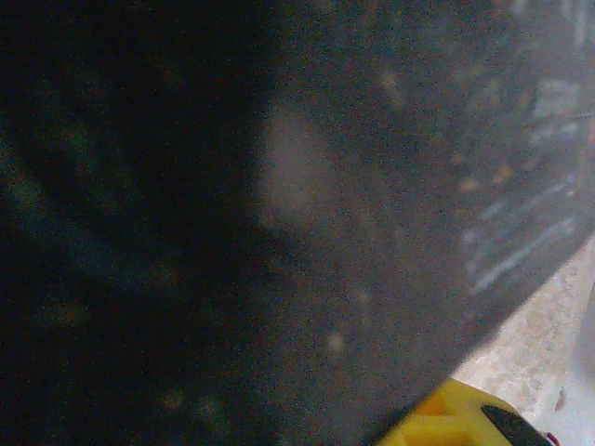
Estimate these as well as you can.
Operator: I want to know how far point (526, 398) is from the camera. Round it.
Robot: 36 cm.
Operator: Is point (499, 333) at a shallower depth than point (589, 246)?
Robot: Yes.
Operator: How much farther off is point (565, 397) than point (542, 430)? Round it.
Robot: 7 cm.
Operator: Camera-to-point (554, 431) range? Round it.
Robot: 50 cm.
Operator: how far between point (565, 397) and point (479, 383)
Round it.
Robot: 36 cm.
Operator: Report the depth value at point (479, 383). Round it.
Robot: 27 cm.
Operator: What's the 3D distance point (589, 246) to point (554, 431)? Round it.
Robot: 27 cm.
